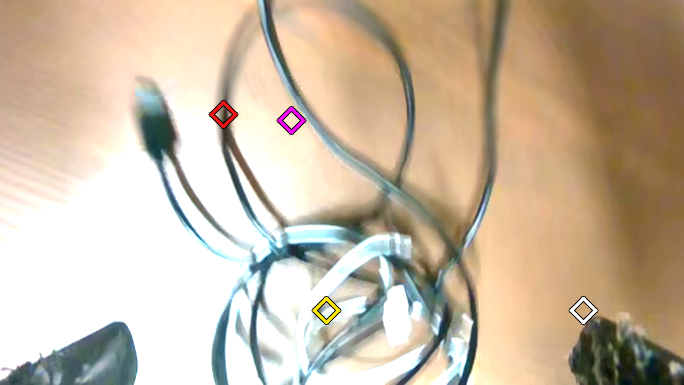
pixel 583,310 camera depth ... 0.31 metres
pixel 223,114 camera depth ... 0.27 metres
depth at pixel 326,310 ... 0.29 metres
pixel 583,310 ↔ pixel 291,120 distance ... 0.25 metres
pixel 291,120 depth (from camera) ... 0.27 metres
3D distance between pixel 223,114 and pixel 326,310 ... 0.14 metres
